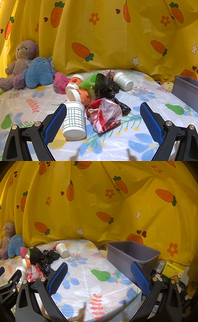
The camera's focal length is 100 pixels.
[INFO] depth at the yellow carrot curtain at (120, 34): 474 mm
[INFO] farther of the pink bag at (60, 82) and the green cone at (89, 80): The pink bag
[INFO] the checked paper cup at (73, 121) depth value: 179 mm
[INFO] camera range to the blue plush toy at (38, 72): 431 mm
[INFO] distance the blue plush toy at (38, 72) to the checked paper cup at (73, 121): 392 mm
[INFO] depth at the black plastic bag at (106, 86): 256 mm
[INFO] distance from camera to the point at (97, 22): 498 mm
